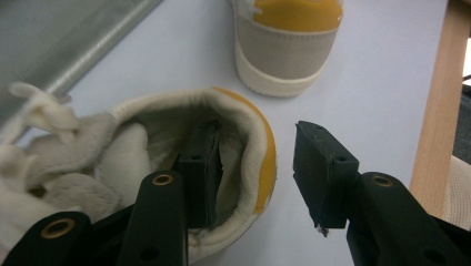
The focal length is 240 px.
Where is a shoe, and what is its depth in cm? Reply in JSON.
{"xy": [284, 28], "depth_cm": 12.3}
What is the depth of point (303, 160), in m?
0.09
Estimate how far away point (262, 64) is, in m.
0.15
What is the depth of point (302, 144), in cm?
9.4
